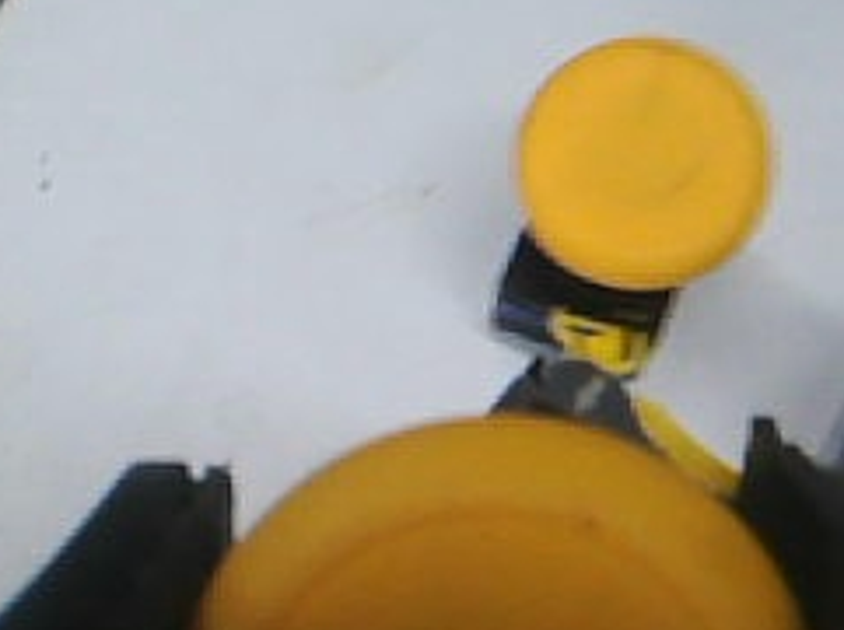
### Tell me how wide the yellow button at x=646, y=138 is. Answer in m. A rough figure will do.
0.04 metres

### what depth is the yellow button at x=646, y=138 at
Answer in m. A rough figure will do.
0.24 metres

